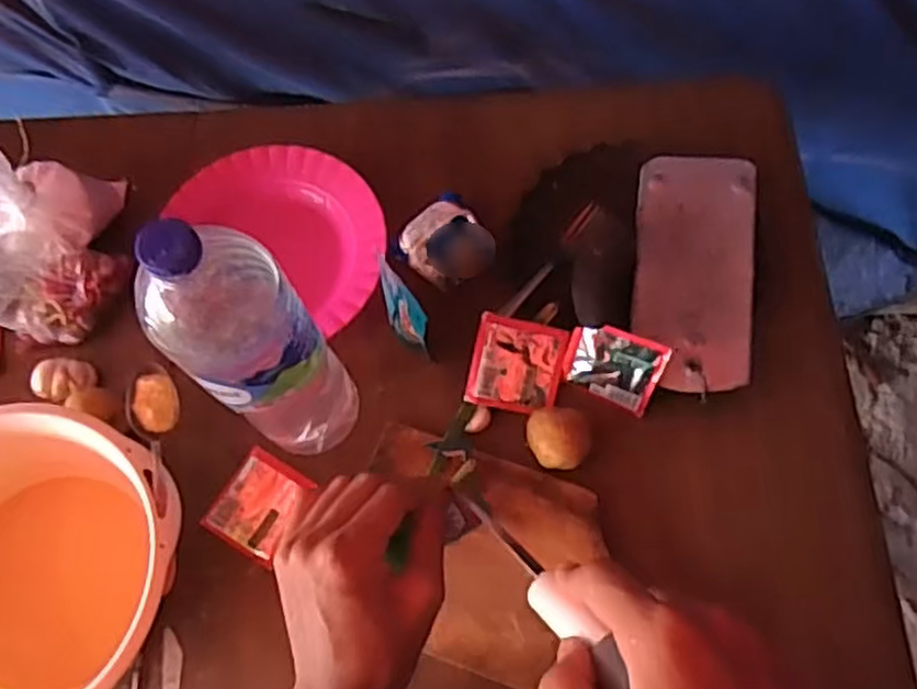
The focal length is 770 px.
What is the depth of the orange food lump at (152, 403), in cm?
60.9
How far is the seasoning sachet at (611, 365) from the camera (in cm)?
65.7
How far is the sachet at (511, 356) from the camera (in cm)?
67.2
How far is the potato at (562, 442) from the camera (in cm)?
65.9
